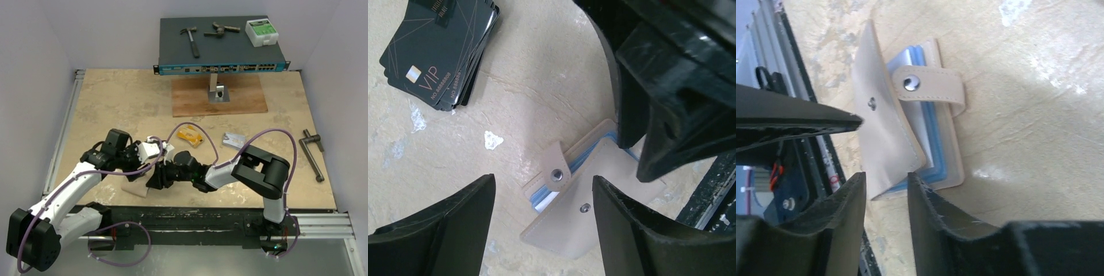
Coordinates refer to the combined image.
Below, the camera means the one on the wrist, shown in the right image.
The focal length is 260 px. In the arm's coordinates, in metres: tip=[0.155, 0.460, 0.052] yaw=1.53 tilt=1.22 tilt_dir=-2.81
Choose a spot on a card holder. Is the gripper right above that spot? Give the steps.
Card holder: pixel (884, 131)
Spot straight below the gripper: (885, 180)
Error right in the picture: about -0.008 m
Error up in the picture: about 0.032 m
Picture right, in the arm's axes = (cos(yaw), sin(yaw)) = (cos(1.53), sin(1.53)) = (0.041, 0.999)
Picture up, in the arm's axes = (-sin(yaw), cos(yaw)) = (-0.999, 0.041)
Move = error right * picture right + error up * picture up = -0.008 * (0.041, 0.999) + 0.032 * (-0.999, 0.041) = (-0.032, -0.007) m
New position = tip + move = (0.155, 0.460) + (-0.032, -0.007) = (0.123, 0.453) m
Length of the move = sqrt((-0.032)^2 + (-0.007)^2) = 0.033 m
Lined up (within 0.02 m)? 0.033 >= 0.02, so no
